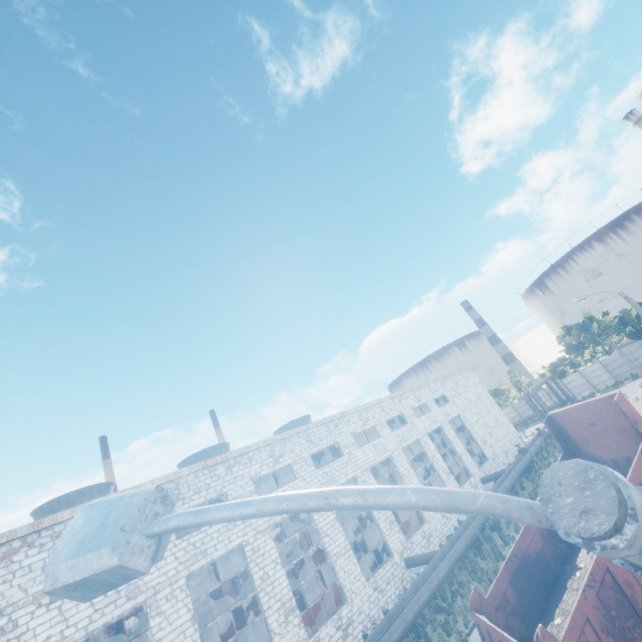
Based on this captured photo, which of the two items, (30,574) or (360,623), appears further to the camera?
(360,623)

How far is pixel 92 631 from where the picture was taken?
1186 cm

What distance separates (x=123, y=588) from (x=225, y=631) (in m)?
17.0

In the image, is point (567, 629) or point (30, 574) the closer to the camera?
point (567, 629)

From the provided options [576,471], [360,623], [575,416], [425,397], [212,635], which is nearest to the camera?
[576,471]

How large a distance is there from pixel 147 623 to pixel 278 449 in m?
9.59

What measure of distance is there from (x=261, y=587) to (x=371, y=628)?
683cm

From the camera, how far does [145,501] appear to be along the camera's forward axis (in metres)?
1.69

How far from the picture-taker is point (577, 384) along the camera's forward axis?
49906 mm

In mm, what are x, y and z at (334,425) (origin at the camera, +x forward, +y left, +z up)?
(24391, -1029, -7965)

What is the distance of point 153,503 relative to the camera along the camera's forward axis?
1.71 metres

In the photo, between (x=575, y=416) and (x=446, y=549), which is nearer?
(x=575, y=416)

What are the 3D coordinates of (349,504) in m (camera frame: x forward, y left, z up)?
(1.14, -0.10, -0.65)

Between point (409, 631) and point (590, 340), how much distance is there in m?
51.7

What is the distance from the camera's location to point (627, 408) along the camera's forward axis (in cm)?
880

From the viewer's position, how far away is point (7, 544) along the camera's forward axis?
1200 centimetres

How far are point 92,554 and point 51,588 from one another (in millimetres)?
458

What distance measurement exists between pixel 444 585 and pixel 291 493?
2273cm

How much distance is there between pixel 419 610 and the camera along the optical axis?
47.9ft

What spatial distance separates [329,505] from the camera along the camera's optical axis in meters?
1.16

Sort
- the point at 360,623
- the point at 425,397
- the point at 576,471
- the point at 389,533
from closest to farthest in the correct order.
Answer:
the point at 576,471 → the point at 360,623 → the point at 389,533 → the point at 425,397

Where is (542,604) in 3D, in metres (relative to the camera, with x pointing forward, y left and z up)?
(9.11, -6.28, -8.04)

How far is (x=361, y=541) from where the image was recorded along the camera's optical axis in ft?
103
